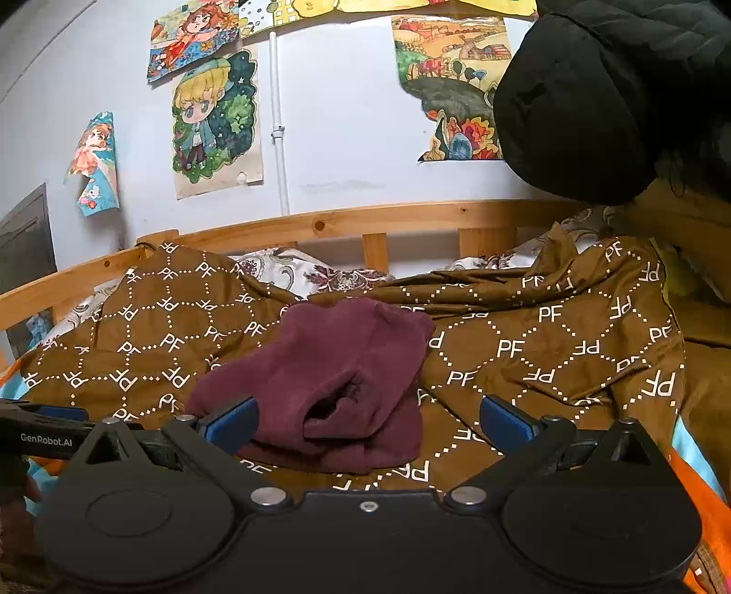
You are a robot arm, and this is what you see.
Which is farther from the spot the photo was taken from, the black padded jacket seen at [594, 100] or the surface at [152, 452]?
The farther one is the black padded jacket seen at [594, 100].
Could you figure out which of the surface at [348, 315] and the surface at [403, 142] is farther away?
That's the surface at [403, 142].
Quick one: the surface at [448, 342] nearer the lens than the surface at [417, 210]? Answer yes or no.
yes
